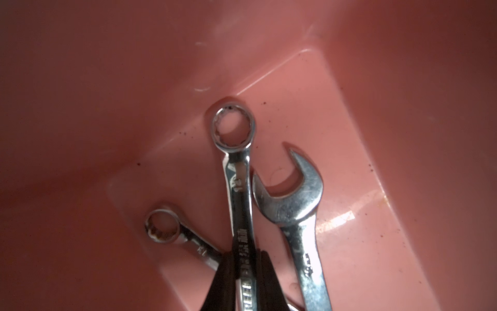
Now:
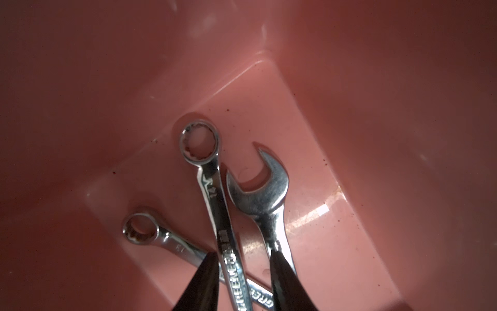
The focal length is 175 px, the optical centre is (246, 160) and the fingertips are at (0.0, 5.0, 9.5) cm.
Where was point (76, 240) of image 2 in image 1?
[93, 233]
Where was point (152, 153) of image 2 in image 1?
[179, 146]
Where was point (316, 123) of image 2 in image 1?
[365, 121]
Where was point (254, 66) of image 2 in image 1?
[298, 56]
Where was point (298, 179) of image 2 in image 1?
[338, 185]
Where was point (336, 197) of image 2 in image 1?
[380, 209]
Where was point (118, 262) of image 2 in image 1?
[136, 261]
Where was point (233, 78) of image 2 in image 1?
[275, 67]
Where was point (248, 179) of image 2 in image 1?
[277, 182]
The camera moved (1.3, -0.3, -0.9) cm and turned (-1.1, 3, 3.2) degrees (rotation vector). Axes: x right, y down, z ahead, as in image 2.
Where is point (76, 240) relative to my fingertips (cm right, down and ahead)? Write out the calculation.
Same point in image 1: (93, 233)
Lens distortion: small
Without the rotation = (93, 233) rotated by (1.1, -3, -3.2) degrees = (82, 241)
Parallax in x = 82 - 76 = 6 px, too small to triangulate
Depth by eye ≈ 9.4 cm
Right of the camera ≈ -9.2 cm
Down from the camera ≈ 4.0 cm
Offset = (right, down, depth) - fingertips = (-9.2, 4.0, 9.4) - (0.0, 5.0, 9.5) = (-9.2, -1.0, -0.1) cm
Would the fingertips close on that exact spot? no
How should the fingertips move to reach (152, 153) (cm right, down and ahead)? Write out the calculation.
Same point in image 1: (179, 146)
Lens distortion: small
Without the rotation = (179, 146) rotated by (1.1, -3, -3.2) degrees = (167, 146)
Parallax in x = 167 - 152 = 15 px
Pixels from centre = 167 - 246 = -79 px
Depth = (focal length * move right - pixels from centre * move ahead) / parallax = (175 * 1.3 - (-79) * (-0.9)) / 15 = (227.5 - 71.1) / 15 = 156.4 / 15 = 10.4 cm
Right of the camera = (x - centre x) * depth / focal length = (152 - 246) * 10.4 / 175 = -5.6 cm
Down from the camera = (y - centre y) * depth / focal length = (153 - 160) * 10.4 / 175 = -0.4 cm
Offset = (right, down, depth) - fingertips = (-5.6, -0.4, 10.4) - (0.0, 5.0, 9.5) = (-5.6, -5.4, 0.9) cm
Would the fingertips close on that exact spot? no
